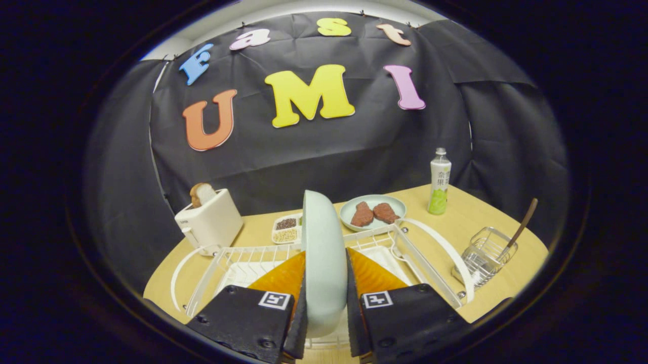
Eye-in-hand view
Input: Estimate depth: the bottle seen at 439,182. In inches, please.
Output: roughly 14.8 inches
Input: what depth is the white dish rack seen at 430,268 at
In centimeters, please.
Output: roughly 17.6 centimeters
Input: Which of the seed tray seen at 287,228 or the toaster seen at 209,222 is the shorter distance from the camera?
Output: the toaster
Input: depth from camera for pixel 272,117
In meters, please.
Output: roughly 0.577 meters
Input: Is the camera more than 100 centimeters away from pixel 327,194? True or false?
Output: false
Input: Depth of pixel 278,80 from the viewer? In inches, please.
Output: roughly 20.6 inches
